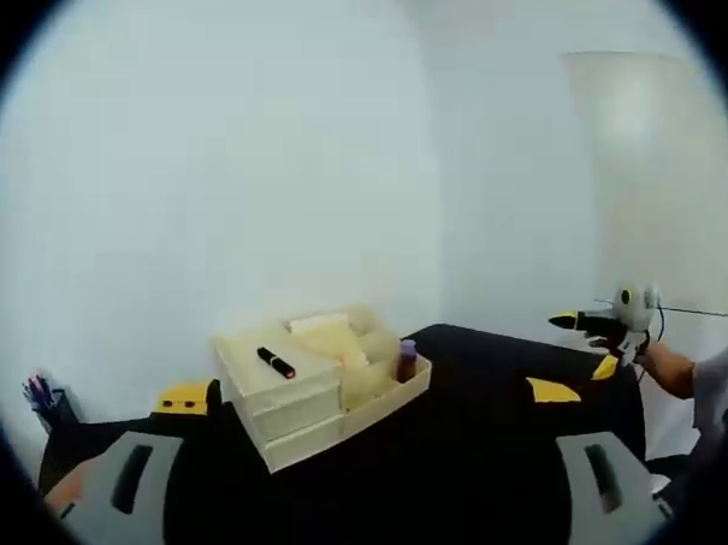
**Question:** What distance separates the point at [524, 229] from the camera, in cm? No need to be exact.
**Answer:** 59 cm

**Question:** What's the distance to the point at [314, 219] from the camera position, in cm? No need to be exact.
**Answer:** 52 cm

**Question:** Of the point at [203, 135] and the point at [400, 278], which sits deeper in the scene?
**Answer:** the point at [400, 278]

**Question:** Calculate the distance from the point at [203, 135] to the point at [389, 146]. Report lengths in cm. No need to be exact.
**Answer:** 48 cm

